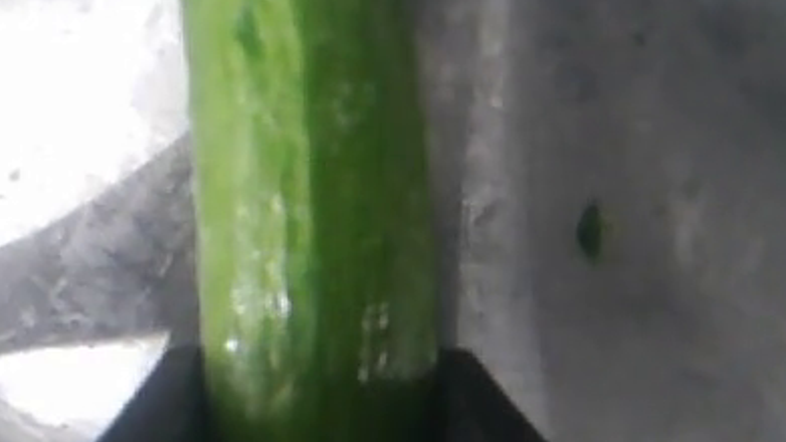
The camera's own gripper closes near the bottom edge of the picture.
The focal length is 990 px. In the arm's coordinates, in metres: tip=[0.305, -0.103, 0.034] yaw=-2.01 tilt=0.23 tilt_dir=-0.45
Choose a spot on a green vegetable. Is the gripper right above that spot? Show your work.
Green vegetable: at (310, 222)
Going straight down, the gripper lands at: (320, 421)
Gap right in the image ≈ -0.001 m
Gap up in the image ≈ 0.028 m
Image right, in the arm's axes = (cos(yaw), sin(yaw)) = (cos(-2.01), sin(-2.01)) = (-0.425, -0.905)
Image up, in the arm's axes = (-sin(yaw), cos(yaw)) = (0.905, -0.425)
Move = gap right × image right + gap up × image up = -0.001 × (-0.425, -0.905) + 0.028 × (0.905, -0.425) = (0.026, -0.011) m
Target = tip + move = (0.305, -0.103) + (0.026, -0.011) = (0.331, -0.114) m
Length of the move = √(0.026² + (-0.011)²) = 0.028 m
Lined up (within 0.02 m)? 0.028 ≥ 0.02, so no
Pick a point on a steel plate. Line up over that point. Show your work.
Steel plate: at (714, 324)
Going straight down, the gripper lands at: (320, 421)
Gap right in the image ≈ 0.053 m
Gap up in the image ≈ 0.008 m
Image right, in the arm's axes = (cos(yaw), sin(yaw)) = (cos(-2.01), sin(-2.01)) = (-0.425, -0.905)
Image up, in the arm's axes = (-sin(yaw), cos(yaw)) = (0.905, -0.425)
Move = gap right × image right + gap up × image up = 0.053 × (-0.425, -0.905) + 0.008 × (0.905, -0.425) = (-0.015, -0.051) m
Target = tip + move = (0.305, -0.103) + (-0.015, -0.051) = (0.290, -0.154) m
Length of the move = √((-0.015)² + (-0.051)²) = 0.053 m
Lined up before moving (within 0.02 m)? 0.053 ≥ 0.02, so no
